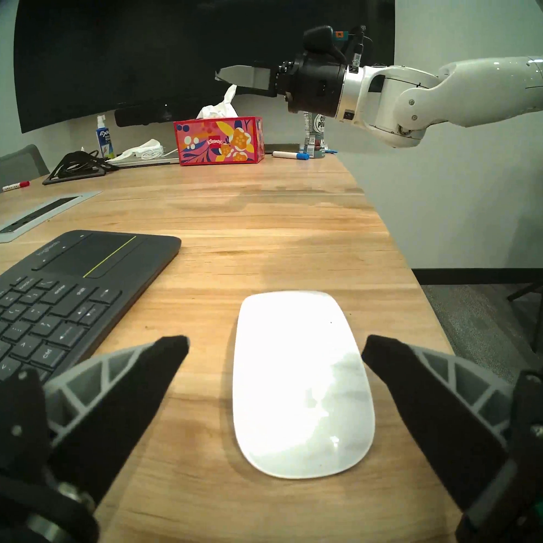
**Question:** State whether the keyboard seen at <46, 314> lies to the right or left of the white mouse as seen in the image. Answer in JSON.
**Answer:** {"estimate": "left"}

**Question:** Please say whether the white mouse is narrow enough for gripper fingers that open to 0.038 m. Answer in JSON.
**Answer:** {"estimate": false}

